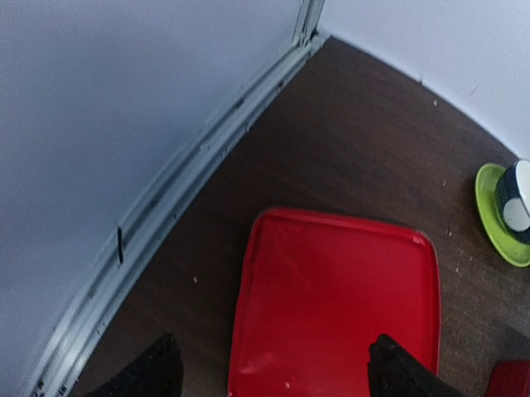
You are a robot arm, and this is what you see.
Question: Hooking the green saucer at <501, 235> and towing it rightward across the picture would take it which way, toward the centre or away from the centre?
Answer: away from the centre

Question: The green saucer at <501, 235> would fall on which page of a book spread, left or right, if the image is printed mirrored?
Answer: left

